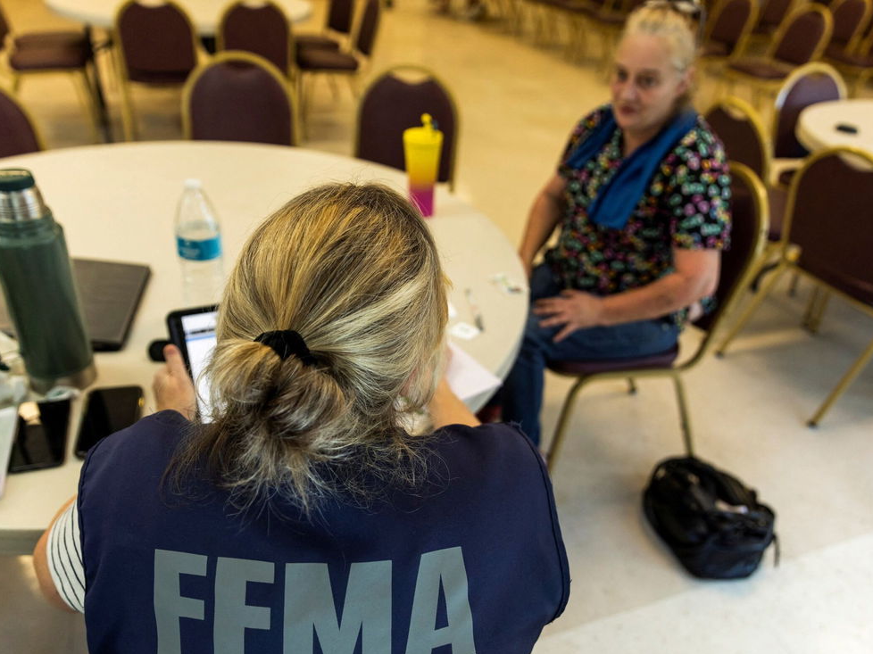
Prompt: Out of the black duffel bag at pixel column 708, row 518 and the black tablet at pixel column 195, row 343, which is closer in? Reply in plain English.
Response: Between the black duffel bag at pixel column 708, row 518 and the black tablet at pixel column 195, row 343, the one closer to the camera is the black tablet.

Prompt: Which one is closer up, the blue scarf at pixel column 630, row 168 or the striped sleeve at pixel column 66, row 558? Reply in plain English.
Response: In the depth comparison of the blue scarf at pixel column 630, row 168 and the striped sleeve at pixel column 66, row 558, the closer one is the striped sleeve.

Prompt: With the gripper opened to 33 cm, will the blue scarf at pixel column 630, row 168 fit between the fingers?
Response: yep

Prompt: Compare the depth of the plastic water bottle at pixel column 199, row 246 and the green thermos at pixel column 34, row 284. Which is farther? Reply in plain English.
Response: Depth comparison of the plastic water bottle at pixel column 199, row 246 and the green thermos at pixel column 34, row 284: the farther is the plastic water bottle.

